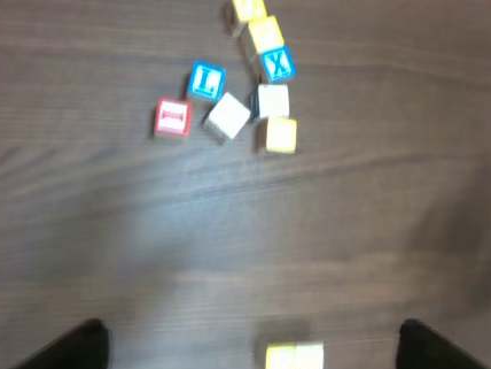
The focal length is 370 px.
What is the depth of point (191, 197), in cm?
36.7
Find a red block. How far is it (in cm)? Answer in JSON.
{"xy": [172, 108], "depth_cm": 33.3}
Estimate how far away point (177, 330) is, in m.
0.361
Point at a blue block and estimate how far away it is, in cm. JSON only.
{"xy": [277, 62], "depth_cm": 36.1}
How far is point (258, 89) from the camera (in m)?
0.356
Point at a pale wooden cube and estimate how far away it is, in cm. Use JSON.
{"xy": [270, 105], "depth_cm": 35.9}
